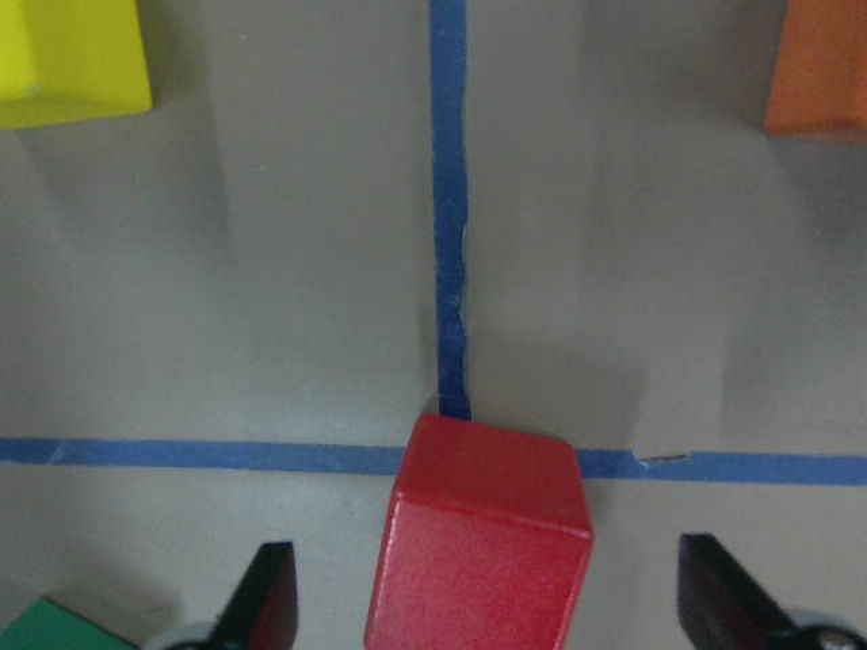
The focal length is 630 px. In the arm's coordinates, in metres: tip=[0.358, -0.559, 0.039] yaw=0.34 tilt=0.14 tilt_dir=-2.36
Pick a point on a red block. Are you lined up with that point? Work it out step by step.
Red block: at (489, 538)
Going straight down, the gripper lands at: (482, 551)
Gap right in the image ≈ 0.002 m
Gap up in the image ≈ 0.008 m
Image right, in the arm's axes = (cos(yaw), sin(yaw)) = (cos(0.34), sin(0.34)) = (0.943, 0.333)
Image up, in the arm's axes = (-sin(yaw), cos(yaw)) = (-0.333, 0.943)
Move = gap right · image right + gap up · image up = 0.002 · (0.943, 0.333) + 0.008 · (-0.333, 0.943) = (-0.001, 0.008) m
Target = tip + move = (0.358, -0.559) + (-0.001, 0.008) = (0.357, -0.551) m
Length of the move = √((-0.001)² + 0.008²) = 0.008 m
Lined up (within 0.02 m)? 0.008 < 0.02, so yes
